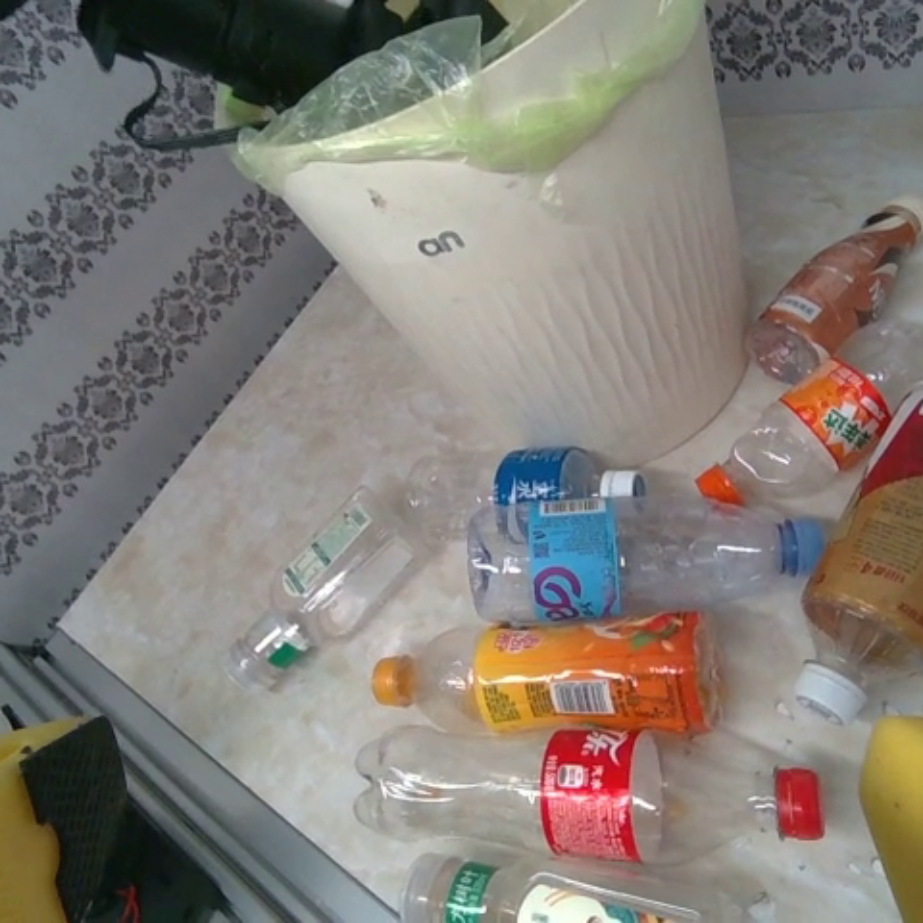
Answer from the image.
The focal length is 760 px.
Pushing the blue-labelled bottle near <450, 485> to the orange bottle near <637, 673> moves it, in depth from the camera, closer
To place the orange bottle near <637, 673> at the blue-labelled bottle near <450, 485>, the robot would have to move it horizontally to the left in the image.
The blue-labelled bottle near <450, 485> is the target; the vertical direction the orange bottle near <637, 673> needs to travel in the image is up.
